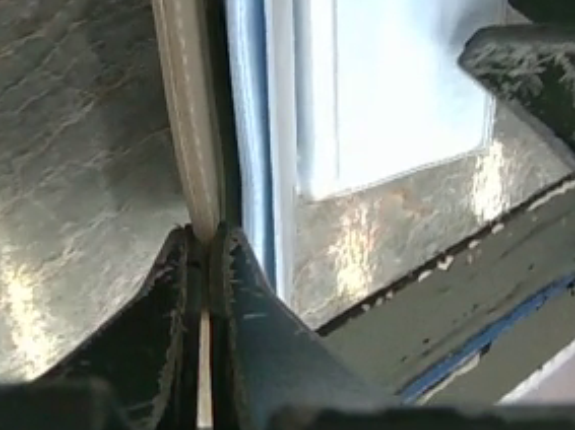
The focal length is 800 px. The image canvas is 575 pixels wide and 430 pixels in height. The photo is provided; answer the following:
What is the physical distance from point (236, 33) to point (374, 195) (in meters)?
0.123

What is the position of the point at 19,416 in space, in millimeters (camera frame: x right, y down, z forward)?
(-11, 8, 33)

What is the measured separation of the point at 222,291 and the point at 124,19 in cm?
8.4

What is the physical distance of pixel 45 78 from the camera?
16.3 cm

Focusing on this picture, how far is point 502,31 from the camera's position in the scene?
202mm

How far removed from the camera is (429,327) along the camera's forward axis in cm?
33.1

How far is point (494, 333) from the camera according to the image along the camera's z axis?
1.208 ft

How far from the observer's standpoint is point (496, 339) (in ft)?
1.220

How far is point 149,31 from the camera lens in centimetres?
17.5

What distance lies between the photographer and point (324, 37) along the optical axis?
0.631ft

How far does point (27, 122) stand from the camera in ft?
0.542

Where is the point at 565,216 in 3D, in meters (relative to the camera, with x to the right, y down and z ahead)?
(0.124, 0.000, 0.369)

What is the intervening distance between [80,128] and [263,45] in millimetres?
48

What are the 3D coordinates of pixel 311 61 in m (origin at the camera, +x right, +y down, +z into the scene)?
(0.006, -0.038, 0.194)

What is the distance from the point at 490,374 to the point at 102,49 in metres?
0.275

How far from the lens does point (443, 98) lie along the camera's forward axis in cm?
22.1
